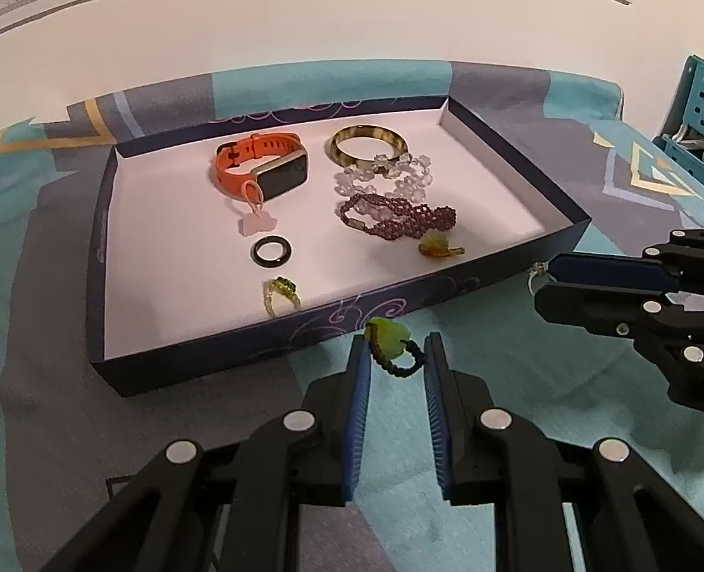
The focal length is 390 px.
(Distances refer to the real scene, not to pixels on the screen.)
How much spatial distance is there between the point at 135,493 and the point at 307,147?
10.77 inches

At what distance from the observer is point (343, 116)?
0.299 metres

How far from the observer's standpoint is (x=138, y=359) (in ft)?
0.461

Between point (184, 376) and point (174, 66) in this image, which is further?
point (174, 66)

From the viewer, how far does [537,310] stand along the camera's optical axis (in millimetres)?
147

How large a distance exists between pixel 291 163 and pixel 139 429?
18.1 centimetres

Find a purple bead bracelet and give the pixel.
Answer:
[398,214]

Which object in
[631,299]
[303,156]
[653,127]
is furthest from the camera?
[653,127]

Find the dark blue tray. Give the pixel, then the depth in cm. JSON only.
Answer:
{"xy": [240, 364], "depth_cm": 17.3}

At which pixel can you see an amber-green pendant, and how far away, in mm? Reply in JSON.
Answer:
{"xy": [439, 243], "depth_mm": 225}

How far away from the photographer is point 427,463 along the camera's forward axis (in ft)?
0.499

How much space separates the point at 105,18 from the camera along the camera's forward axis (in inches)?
8.65

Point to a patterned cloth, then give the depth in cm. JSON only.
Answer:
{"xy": [405, 509], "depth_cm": 13.9}

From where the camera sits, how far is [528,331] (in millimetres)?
199

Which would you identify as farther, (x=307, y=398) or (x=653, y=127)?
(x=653, y=127)

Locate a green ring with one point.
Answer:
[281, 295]

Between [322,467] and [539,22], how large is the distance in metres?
0.526

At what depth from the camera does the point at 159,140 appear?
0.250 metres

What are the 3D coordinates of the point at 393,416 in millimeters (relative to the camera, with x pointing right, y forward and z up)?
(17, 166, -58)

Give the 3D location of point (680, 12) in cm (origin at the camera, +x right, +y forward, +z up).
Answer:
(61.9, 39.4, 51.1)

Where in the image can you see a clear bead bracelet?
[384,173]

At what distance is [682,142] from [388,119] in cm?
80.2

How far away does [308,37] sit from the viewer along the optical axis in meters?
0.308
